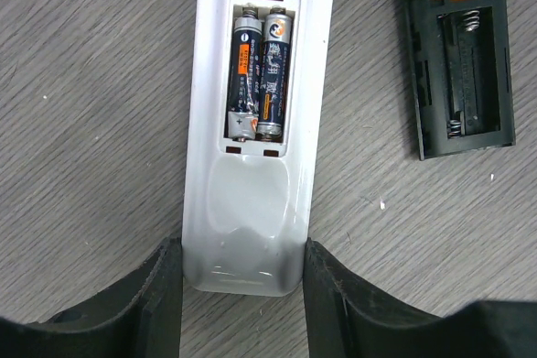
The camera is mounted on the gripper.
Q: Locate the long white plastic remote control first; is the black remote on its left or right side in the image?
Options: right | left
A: right
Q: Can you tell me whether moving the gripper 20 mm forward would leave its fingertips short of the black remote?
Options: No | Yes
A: Yes
